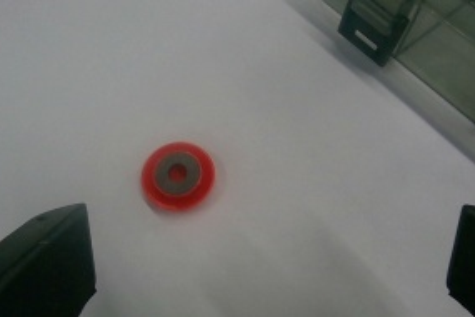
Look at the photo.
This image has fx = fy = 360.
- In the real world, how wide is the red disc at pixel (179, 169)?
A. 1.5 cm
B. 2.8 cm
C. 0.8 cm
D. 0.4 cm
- B. 2.8 cm
